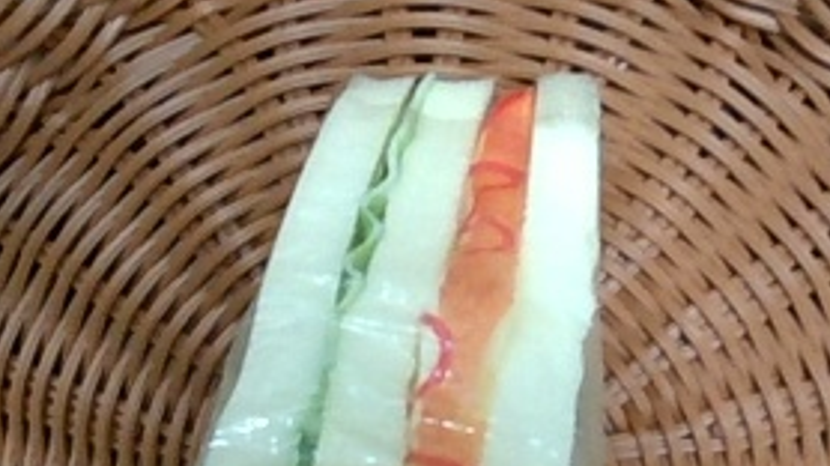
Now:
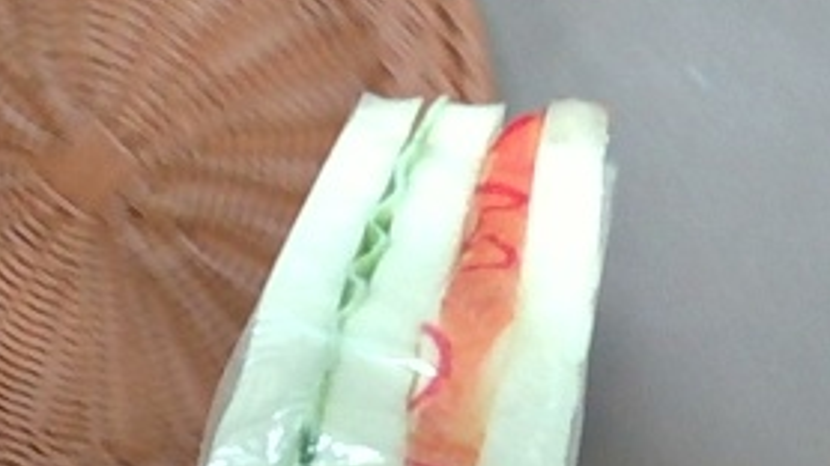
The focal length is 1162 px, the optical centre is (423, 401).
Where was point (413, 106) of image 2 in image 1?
moved
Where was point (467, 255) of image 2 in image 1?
moved
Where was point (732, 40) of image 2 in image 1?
out of view
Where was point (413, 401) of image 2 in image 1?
moved
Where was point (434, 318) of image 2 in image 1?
moved
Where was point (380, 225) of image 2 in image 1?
moved
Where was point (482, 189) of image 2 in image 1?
moved
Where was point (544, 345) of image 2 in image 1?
moved
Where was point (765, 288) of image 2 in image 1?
out of view
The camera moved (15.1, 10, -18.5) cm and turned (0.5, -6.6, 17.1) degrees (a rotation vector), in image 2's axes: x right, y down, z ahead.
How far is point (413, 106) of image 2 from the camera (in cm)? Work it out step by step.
In image 1: it moved, so can't triangulate
Estimated depth ≈ 21.2 cm
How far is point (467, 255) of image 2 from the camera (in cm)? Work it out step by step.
In image 1: it moved, so can't triangulate
Estimated depth ≈ 18.2 cm
